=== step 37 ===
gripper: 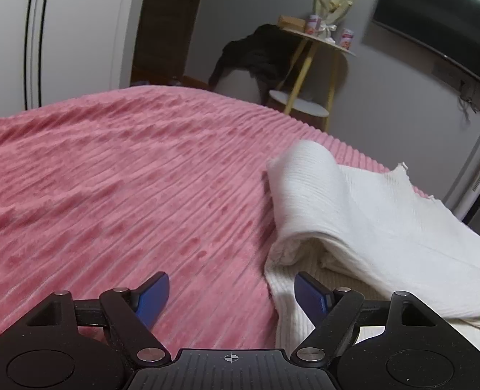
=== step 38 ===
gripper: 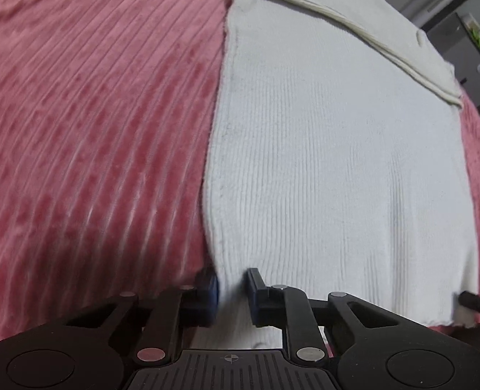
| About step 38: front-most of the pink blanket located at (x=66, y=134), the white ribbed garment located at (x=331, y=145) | The pink blanket |
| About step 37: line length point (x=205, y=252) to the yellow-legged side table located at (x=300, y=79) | 139.8 cm |
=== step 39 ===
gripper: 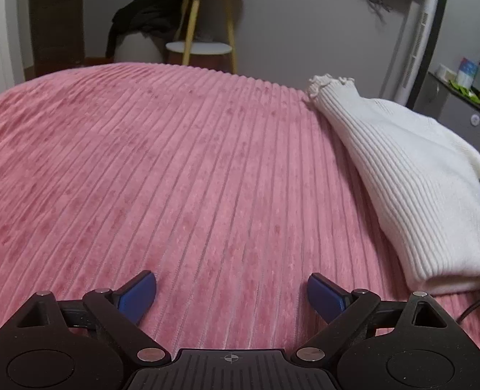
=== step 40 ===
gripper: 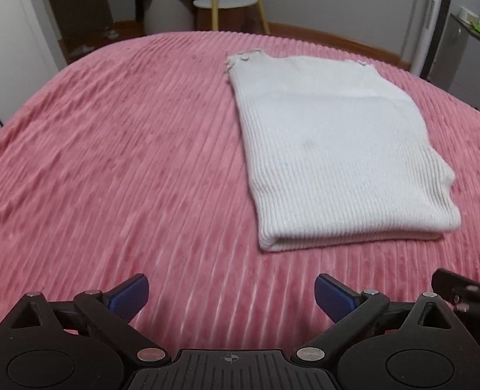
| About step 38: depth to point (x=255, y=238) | 16.6 cm |
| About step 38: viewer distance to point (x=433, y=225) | 22.8 cm |
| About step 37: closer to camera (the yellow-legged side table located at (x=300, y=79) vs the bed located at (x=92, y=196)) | The bed |
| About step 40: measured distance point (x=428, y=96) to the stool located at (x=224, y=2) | 141.0 cm |
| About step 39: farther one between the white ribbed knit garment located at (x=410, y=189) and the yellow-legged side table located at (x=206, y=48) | The yellow-legged side table |
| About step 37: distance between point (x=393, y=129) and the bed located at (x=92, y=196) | 176.9 cm |
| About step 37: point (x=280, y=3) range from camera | 159.9 cm |
